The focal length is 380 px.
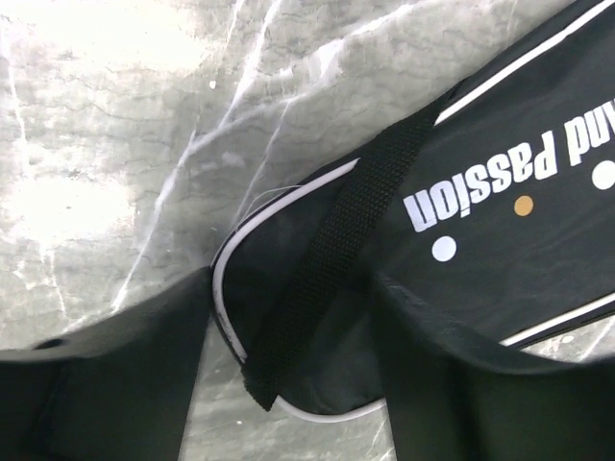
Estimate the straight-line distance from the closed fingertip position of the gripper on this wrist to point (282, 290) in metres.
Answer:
0.007

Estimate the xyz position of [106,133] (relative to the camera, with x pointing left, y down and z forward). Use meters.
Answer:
(0.074, -0.037, 0.139)

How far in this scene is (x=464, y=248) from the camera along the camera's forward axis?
6.56 inches

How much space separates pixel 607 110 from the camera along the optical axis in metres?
0.16

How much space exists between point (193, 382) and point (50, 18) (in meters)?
0.13

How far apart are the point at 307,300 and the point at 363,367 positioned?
0.05 meters

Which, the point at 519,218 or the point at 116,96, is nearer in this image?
the point at 116,96

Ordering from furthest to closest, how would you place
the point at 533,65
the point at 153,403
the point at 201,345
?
the point at 533,65, the point at 201,345, the point at 153,403

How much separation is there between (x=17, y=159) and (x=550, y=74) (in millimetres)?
212

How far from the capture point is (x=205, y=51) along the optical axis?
13.8 cm

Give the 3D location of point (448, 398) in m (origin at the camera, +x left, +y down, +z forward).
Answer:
(-0.026, 0.030, 0.067)

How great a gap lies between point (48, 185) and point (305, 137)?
100mm

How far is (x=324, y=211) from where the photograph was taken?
14.9 centimetres

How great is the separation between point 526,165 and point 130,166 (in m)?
0.17

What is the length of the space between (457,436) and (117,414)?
6.5 cm

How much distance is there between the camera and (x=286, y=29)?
0.470ft

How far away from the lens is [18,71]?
0.413 ft

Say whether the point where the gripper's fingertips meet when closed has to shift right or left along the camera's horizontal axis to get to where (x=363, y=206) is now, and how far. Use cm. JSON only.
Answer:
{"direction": "right", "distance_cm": 2.8}

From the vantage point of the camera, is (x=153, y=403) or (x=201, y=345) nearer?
(x=153, y=403)

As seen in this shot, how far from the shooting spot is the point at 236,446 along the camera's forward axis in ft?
0.66

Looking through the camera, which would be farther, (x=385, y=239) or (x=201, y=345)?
(x=385, y=239)

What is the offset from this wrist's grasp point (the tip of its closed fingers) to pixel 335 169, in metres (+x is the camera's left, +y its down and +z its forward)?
(-0.018, -0.043, 0.000)

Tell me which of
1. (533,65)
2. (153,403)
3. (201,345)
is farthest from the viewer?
(533,65)

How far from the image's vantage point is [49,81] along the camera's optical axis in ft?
0.42

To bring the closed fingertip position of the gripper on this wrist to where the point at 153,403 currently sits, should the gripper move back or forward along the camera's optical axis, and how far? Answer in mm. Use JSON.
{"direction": "back", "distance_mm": 57}

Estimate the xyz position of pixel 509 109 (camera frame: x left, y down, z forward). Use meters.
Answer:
(-0.086, -0.052, 0.157)

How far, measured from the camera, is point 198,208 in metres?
0.16
